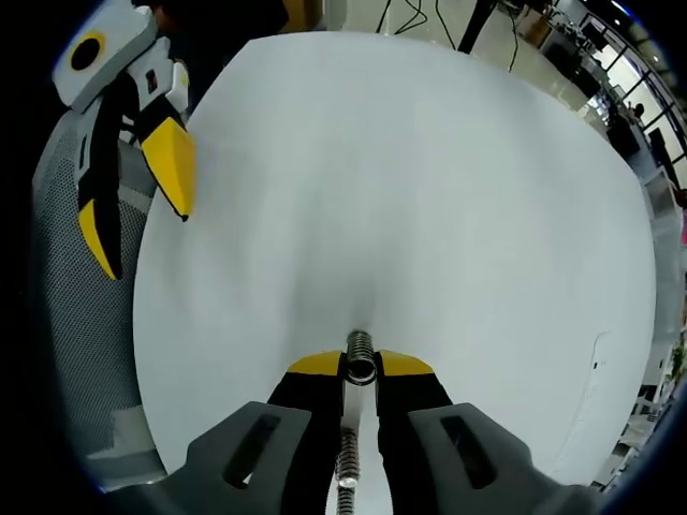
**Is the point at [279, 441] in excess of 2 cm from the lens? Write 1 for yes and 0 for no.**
1

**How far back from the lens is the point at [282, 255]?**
16.0 cm.

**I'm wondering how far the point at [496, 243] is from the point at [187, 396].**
30.5 cm.

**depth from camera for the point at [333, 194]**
17.0 cm.

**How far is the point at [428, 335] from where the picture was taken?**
15.1 cm.

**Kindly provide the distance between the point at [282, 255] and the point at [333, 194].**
6.0 cm.

